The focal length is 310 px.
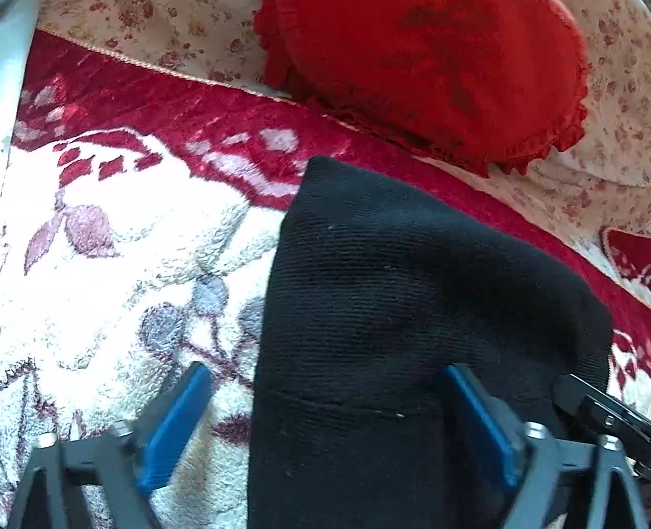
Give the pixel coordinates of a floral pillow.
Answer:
(630, 126)

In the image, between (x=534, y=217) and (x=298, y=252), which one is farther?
(x=534, y=217)

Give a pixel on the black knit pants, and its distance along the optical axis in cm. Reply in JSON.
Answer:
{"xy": [407, 360], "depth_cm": 9.9}

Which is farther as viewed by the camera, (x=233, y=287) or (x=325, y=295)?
(x=233, y=287)

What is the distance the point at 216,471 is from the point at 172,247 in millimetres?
107

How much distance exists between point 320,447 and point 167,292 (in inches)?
3.76

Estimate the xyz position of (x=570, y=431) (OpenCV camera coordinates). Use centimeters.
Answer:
(12.9, 8.4, 10.3)

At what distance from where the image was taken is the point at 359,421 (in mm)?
89

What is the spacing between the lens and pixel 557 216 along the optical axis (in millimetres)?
402

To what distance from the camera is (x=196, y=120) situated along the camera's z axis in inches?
8.10

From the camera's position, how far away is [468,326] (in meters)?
0.112

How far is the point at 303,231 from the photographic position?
0.366 feet

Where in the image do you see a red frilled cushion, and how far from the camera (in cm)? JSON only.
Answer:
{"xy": [421, 56], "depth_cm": 23.3}

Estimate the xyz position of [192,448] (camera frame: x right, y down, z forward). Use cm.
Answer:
(-5.7, 7.6, 10.3)

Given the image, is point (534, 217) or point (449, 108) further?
point (534, 217)

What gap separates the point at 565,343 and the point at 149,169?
0.871ft

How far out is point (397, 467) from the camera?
85 mm

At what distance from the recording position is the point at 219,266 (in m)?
0.144

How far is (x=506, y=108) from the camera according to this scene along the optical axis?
0.852 feet

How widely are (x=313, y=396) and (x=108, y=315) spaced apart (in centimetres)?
10.4
